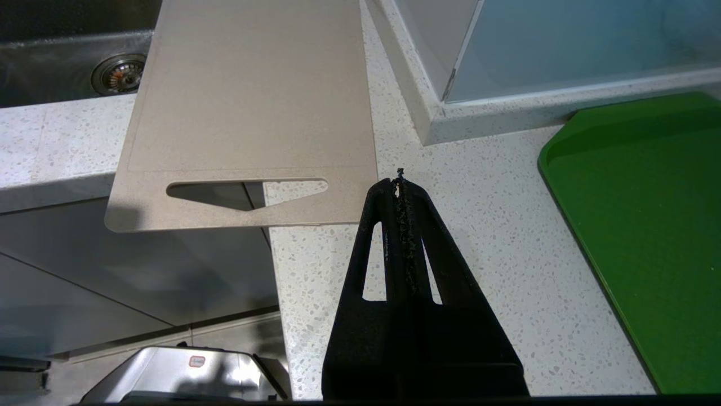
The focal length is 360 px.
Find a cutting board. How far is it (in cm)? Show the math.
Pixel: (251, 113)
Opposite edges: (131, 116), (370, 107)
Apparent size = √((370 − 131)² + (116 − 107)²) = 239 px
True size ≈ 24.9 cm
Depth = focal length × true size / apparent size = 360 × 24.9 / 239 = 37.5 cm
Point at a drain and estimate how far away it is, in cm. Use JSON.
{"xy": [119, 72], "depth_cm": 68.4}
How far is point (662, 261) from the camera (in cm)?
33.1
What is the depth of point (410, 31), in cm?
39.7
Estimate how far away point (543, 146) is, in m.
0.384
